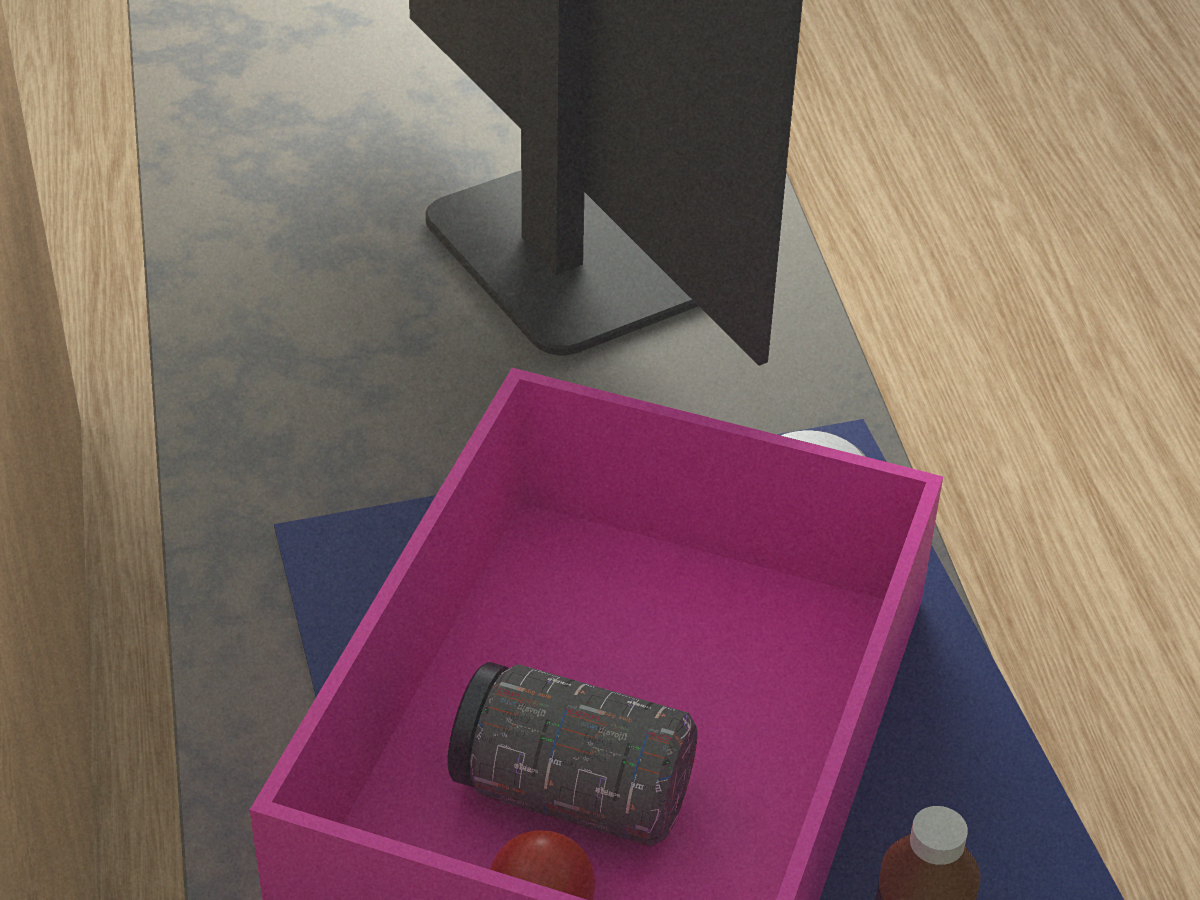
- Of the jar at [573, 751] and the monitor at [640, 148], which is a longer way from the camera?
- the monitor
- Estimate depth: pixel [983, 778].
- 1.40 m
- Determine whether pixel [957, 561] is positioned farther from the camera than pixel [45, 648].
- yes
- Pixel [858, 152] vs pixel [538, 757], which is nearer the lens?
- pixel [538, 757]
